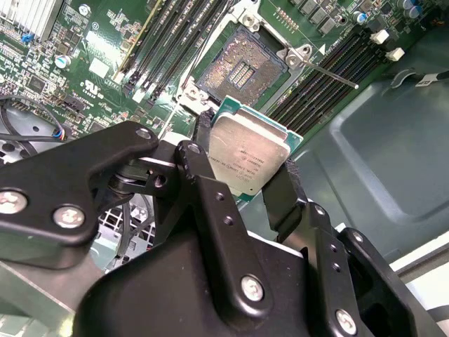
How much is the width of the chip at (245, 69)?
I'd estimate 2.2 in.
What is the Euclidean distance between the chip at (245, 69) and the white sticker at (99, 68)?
That's roughly 4.7 in.
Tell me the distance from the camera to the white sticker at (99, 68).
8.9 in, roughly.
